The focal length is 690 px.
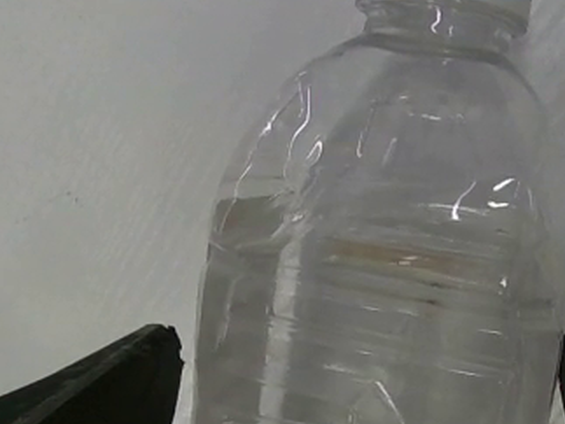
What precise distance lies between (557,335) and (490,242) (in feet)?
0.125

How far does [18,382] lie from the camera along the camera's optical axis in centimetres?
24.7

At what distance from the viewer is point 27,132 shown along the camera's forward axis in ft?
0.785

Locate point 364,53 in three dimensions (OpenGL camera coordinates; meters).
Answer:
(0.024, 0.046, -0.201)

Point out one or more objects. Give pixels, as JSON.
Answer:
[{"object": "clear plastic bottle", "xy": [375, 342]}]

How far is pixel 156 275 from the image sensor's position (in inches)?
9.02

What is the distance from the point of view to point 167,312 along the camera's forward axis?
0.229 meters

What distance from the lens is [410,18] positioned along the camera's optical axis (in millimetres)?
194

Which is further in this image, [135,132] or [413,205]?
[135,132]

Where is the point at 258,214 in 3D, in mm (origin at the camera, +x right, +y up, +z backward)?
(-6, -1, -202)

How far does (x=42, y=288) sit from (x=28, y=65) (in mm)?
72

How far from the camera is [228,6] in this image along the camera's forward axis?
218mm

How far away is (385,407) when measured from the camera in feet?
0.594

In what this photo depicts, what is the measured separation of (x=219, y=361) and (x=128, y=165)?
7.1cm

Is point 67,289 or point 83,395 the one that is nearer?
point 83,395

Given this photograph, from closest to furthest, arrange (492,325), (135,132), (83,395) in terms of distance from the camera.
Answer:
1. (83,395)
2. (492,325)
3. (135,132)

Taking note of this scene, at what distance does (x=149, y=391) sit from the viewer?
0.137m

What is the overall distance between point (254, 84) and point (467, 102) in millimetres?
66
